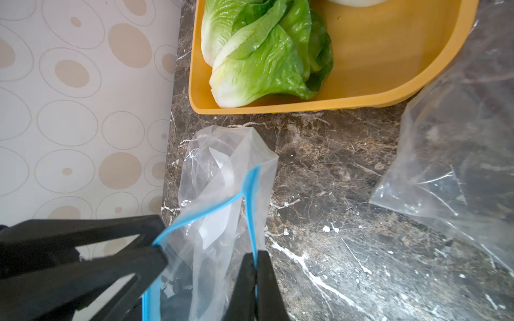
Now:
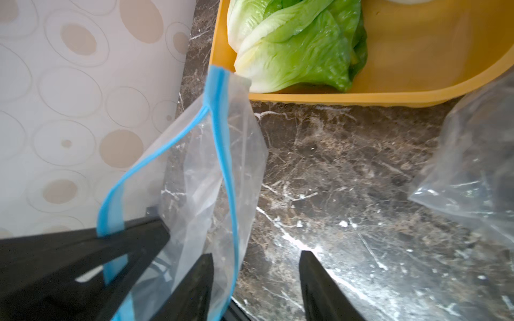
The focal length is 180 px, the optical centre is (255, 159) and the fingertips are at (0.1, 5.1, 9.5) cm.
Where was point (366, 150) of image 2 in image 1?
[341, 153]
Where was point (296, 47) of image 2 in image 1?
[256, 62]
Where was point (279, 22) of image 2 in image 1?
[242, 39]
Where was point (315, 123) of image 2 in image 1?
[292, 130]
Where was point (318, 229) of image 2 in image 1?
[303, 236]
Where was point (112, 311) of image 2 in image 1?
out of view
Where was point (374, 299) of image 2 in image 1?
[362, 305]
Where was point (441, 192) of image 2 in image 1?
[397, 194]
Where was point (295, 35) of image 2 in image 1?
[254, 51]
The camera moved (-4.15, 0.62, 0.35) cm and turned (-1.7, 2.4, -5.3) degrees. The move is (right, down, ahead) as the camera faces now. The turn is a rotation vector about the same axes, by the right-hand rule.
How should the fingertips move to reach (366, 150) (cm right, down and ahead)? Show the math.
Match in image 1: (341, 153)
Lens distortion: small
Corrected for the turn = (341, 153) rotated by (1.7, -2.4, 5.3) degrees = (332, 155)
Shift in x = 332 − 366 = -34 px
Pixels from centre = 332 − 255 = 77 px
Depth = (focal length × move right − pixels from centre × move ahead) / shift = (180 × (-4.15) − 77 × 0.35) / (-34) = (-747 − 26.95) / (-34) = -773.95 / (-34) = 22.8 cm
Right of the camera = (x − centre x) × depth / focal length = (366 − 255) × 22.8 / 180 = 14.1 cm
Down from the camera = (y − centre y) × depth / focal length = (150 − 159) × 22.8 / 180 = -1.1 cm
Offset = (right, down, depth) − fingertips = (14.1, -1.1, 22.8) − (0.1, 5.1, 9.5) = (14.0, -6.2, 13.3) cm
Would the fingertips close on that exact spot? no
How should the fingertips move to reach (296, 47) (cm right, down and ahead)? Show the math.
Match in image 1: (256, 62)
Lens distortion: small
Corrected for the turn = (256, 62) rotated by (1.7, -2.4, 5.3) degrees = (258, 55)
Shift in x = 258 − 296 = -38 px
Pixels from centre = 258 − 255 = 3 px
Depth = (focal length × move right − pixels from centre × move ahead) / shift = (180 × (-4.15) − 3 × 0.35) / (-38) = (-747 − 1.05) / (-38) = -748.05 / (-38) = 19.7 cm
Right of the camera ≈ 4.4 cm
Down from the camera ≈ -11.4 cm
Offset = (right, down, depth) − fingertips = (4.4, -11.4, 19.7) − (0.1, 5.1, 9.5) = (4.3, -16.5, 10.2) cm
Would the fingertips close on that exact spot? no
